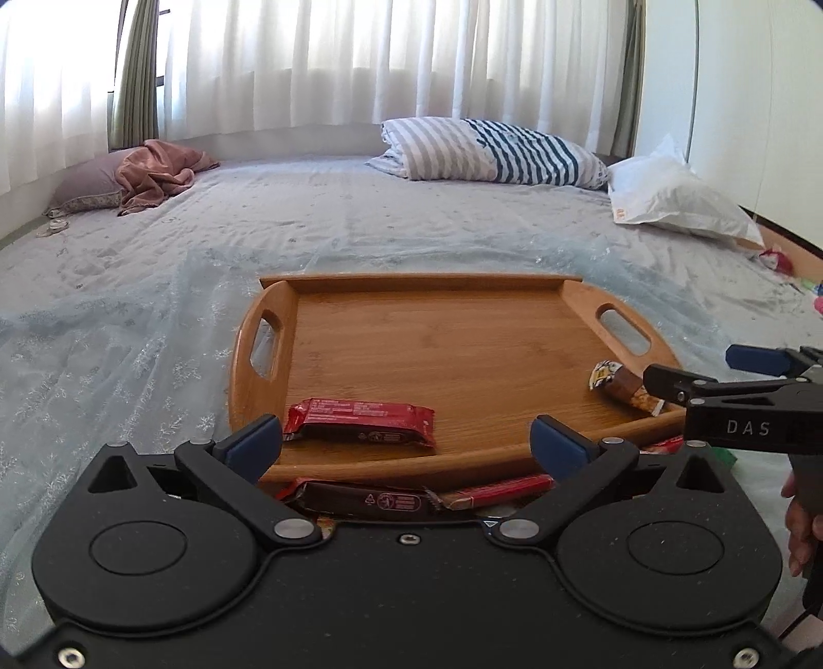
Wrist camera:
Q1. Who's farther from the camera here, the white pillow at pixel 656,189 or the red snack packet at pixel 312,419?
A1. the white pillow

Q2. Need the red snack packet at pixel 312,419's length.
A2. 93 millimetres

Q3. Measure the straight-line distance from the white pillow at pixel 656,189 to the pink blanket at pixel 138,175.
A3. 1458 millimetres

Q4. whats closer to the camera the wooden tray or the pink blanket
A4. the wooden tray

